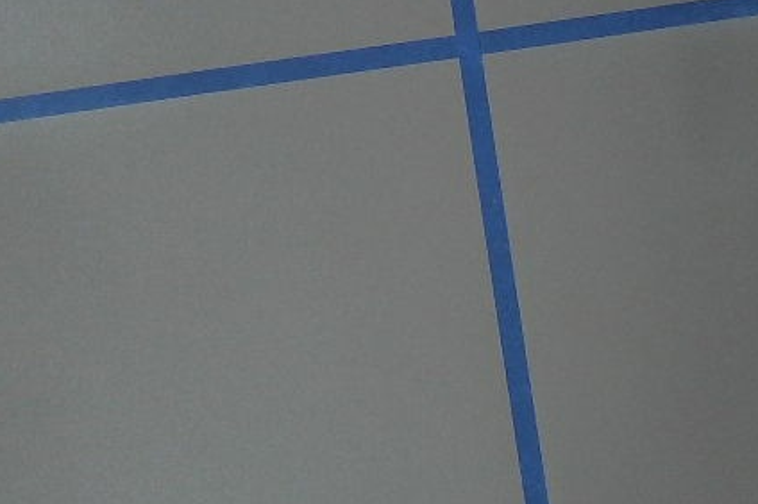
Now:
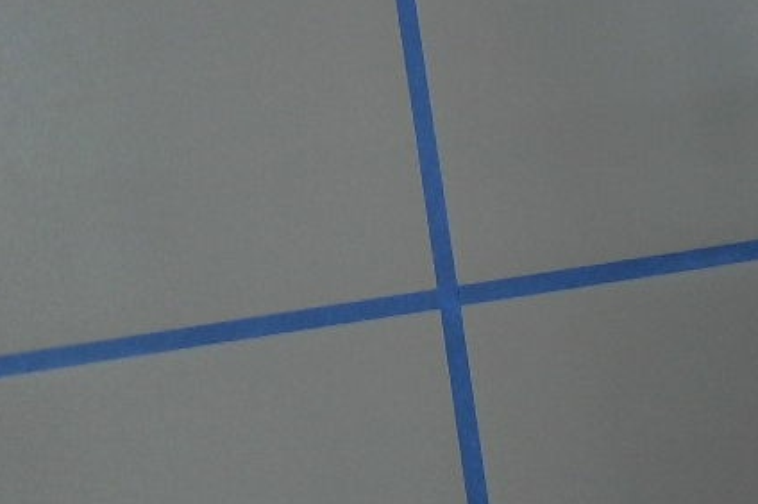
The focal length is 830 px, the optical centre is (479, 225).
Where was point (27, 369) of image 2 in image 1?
[2, 119]
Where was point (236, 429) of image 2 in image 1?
[236, 186]
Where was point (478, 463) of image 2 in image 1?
[500, 225]
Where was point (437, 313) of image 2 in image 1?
[455, 60]
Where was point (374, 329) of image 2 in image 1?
[385, 79]
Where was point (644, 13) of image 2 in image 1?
out of view
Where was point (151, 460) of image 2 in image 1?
[143, 218]
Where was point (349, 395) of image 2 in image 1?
[359, 151]
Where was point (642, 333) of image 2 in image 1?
[684, 86]
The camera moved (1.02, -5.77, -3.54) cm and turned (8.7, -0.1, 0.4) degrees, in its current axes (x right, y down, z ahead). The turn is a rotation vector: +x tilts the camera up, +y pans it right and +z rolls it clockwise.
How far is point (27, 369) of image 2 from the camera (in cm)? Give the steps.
Same point in image 1: (2, 119)
Lens distortion: small
Without the rotation = (2, 119) rotated by (-8.7, 0.1, -0.4) degrees = (7, 249)
Disparity in y = 249 - 369 = -120 px
Pixels from centre = 249 - 225 = 24 px
Depth = (focal length · move down - pixels from centre · move ahead) / disparity = (830 · (-5.77) - 24 · (-3.54)) / (-120) = (-4789.1 - (-84.96)) / (-120) = -4704.14 / (-120) = 39.2 cm
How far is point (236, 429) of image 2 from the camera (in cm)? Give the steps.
Same point in image 1: (236, 186)
Lens distortion: small
Without the rotation = (236, 186) rotated by (-8.7, 0.1, -0.4) degrees = (237, 314)
Disparity in y = 314 - 429 = -115 px
Pixels from centre = 314 - 225 = 89 px
Depth = (focal length · move down - pixels from centre · move ahead) / disparity = (830 · (-5.77) - 89 · (-3.54)) / (-115) = (-4789.1 - (-315.06)) / (-115) = -4474.04 / (-115) = 38.9 cm
